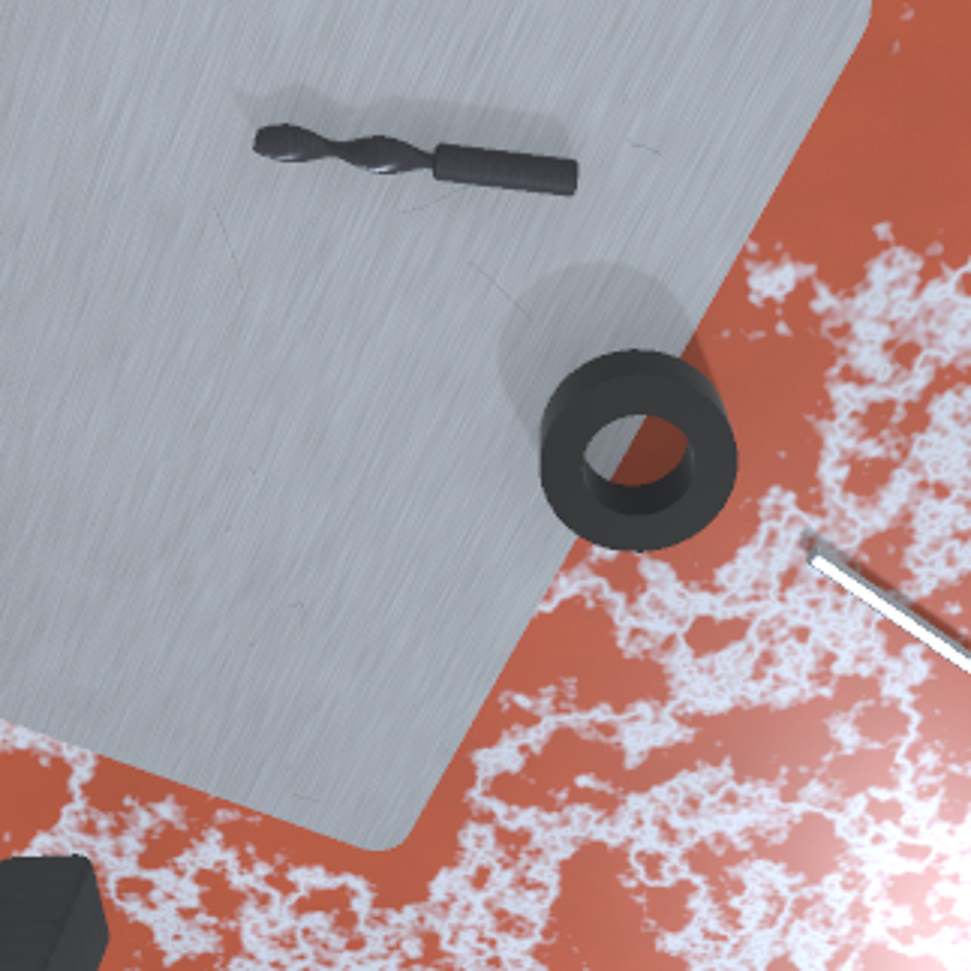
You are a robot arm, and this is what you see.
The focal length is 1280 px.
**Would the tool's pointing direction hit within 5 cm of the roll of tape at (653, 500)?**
No

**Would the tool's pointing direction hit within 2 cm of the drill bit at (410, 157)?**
No

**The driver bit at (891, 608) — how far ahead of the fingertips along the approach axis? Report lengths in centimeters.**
Roughly 23.5 cm

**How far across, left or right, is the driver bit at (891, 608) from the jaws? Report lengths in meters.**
0.112 m to the right

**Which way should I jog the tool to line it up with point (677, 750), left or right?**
Right

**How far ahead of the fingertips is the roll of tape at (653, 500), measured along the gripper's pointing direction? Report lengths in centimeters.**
Roughly 23.0 cm

